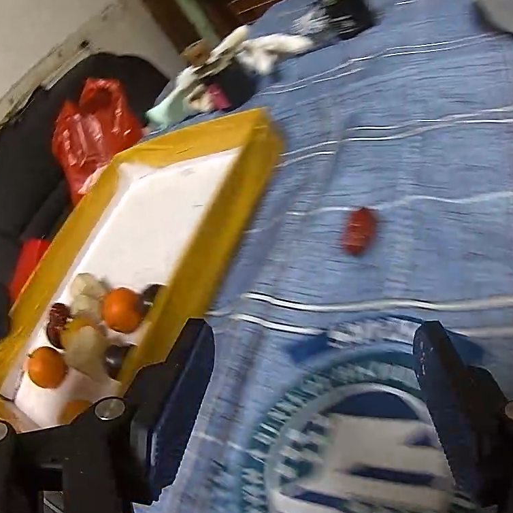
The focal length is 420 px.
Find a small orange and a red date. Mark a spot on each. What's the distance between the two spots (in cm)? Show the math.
Small orange: pixel (122, 306), depth ≈ 27.8 cm
Red date: pixel (360, 226), depth ≈ 24.1 cm
Offset across the image ≈ 17.7 cm
Depth offset = 27.8 − 24.1 = 3.7 cm
Distance = √(offset across the image² + depth offset²) = √(17.7² + 3.7²) = 18.1 cm
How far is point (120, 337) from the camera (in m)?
0.291
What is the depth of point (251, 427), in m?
0.192
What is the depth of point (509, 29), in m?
0.319
